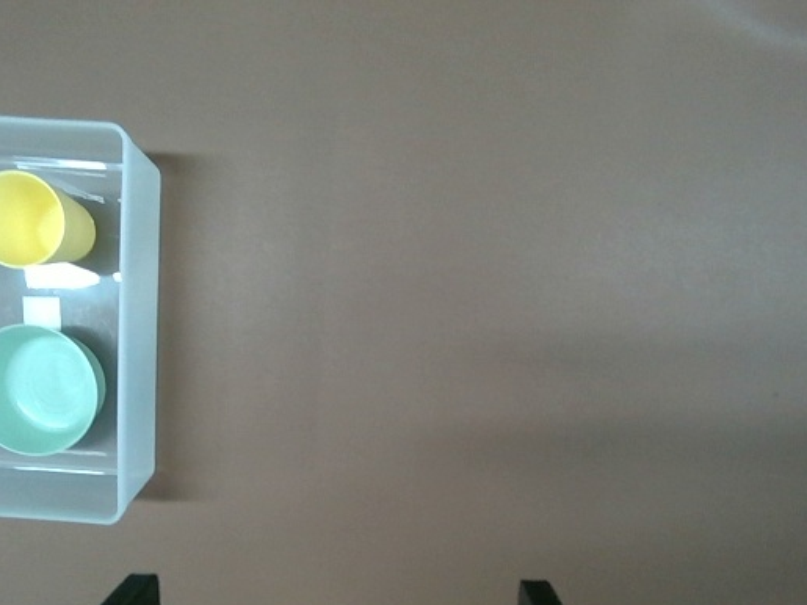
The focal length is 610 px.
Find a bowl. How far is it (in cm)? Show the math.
Position in the image: (28, 391)
Opposite edges: (2, 447), (60, 332)
Size in pixels = sqrt((60 - 2)**2 + (447 - 332)**2) = 129 px
Actual size ~ 11.8 cm
Distance from the camera = focal length * actual size / size in pixels = 610 * 11.8 / 129 = 55.8 cm
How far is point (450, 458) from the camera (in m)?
0.598
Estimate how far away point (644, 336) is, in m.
0.587
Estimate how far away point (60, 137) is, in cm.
48.0
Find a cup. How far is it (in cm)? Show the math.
Position in the image: (25, 220)
Opposite edges: (32, 174), (32, 265)
Size in pixels = 265 - 174 = 91 px
Actual size ~ 8.1 cm
Distance from the camera = focal length * actual size / size in pixels = 610 * 8.1 / 91 = 54.3 cm
